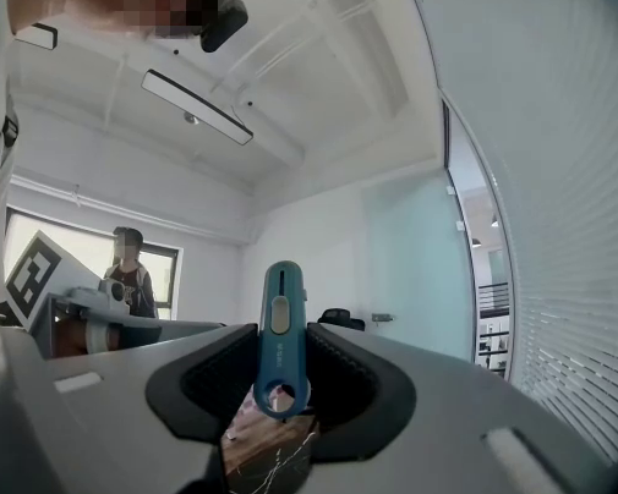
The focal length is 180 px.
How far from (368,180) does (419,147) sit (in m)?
0.718

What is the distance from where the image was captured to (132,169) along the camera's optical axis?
70.11 inches

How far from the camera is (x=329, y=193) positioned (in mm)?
2425

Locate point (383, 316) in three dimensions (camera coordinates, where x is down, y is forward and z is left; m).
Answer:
(0.678, 1.730, -0.736)

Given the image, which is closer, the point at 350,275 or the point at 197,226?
the point at 350,275

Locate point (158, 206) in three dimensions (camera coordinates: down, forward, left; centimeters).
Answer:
(-56.2, 207.0, 210.8)

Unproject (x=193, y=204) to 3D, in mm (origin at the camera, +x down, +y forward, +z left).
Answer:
(-655, 2523, 1798)

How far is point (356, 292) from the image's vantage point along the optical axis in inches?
77.73

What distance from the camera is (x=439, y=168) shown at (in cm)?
166.6

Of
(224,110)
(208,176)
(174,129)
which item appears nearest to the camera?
(224,110)

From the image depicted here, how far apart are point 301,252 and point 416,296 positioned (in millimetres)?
1478

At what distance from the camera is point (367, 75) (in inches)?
62.87

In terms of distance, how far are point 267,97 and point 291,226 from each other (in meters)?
1.802

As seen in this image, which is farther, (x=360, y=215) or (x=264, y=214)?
(x=264, y=214)

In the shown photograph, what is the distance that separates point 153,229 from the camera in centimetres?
224.9

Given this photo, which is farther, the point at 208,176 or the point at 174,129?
the point at 208,176

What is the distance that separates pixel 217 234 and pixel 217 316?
56.19 inches

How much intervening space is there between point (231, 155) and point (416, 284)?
10.434 ft

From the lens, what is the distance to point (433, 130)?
137.7cm

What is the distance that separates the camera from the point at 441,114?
98.3 centimetres

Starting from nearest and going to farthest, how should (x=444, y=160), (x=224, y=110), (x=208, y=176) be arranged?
(x=444, y=160) < (x=224, y=110) < (x=208, y=176)

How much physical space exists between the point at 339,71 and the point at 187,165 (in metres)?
2.602

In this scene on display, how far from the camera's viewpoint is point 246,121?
1.966 meters
